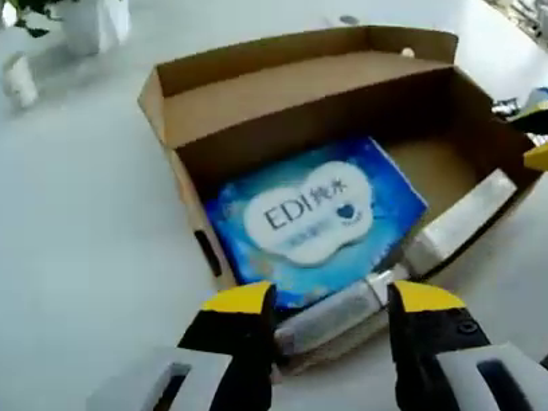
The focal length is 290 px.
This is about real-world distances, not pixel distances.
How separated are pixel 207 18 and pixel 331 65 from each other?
29.2 centimetres

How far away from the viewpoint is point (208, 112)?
8.87 inches

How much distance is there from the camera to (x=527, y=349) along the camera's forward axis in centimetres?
17.3

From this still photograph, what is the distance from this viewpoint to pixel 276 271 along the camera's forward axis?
0.203 meters

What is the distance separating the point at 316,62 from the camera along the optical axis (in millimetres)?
320

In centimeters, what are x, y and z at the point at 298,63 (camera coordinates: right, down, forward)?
(2.6, -17.7, 32.7)

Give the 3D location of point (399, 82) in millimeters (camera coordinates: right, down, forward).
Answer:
(113, -112, 224)

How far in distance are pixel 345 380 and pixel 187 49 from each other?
1.505 ft

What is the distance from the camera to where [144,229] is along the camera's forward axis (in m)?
0.250

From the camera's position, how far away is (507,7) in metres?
2.291

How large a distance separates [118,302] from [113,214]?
8.7 cm

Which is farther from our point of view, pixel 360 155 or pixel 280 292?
pixel 360 155

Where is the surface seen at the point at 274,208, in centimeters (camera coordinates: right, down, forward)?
(0.0, 0.3, 22.7)

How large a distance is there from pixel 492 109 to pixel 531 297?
0.210 meters

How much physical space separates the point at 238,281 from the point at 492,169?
0.279 metres

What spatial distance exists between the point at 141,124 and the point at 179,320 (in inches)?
8.78

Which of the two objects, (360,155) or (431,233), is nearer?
(431,233)

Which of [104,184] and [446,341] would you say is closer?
[446,341]

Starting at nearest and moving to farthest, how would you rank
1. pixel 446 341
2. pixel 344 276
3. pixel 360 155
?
1. pixel 446 341
2. pixel 344 276
3. pixel 360 155

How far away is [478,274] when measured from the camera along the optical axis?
0.715ft

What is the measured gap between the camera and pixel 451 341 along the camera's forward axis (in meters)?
0.064

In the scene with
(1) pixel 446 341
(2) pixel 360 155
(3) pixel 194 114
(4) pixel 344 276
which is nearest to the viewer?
(1) pixel 446 341

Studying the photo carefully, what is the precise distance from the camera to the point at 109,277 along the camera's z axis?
22.9 centimetres
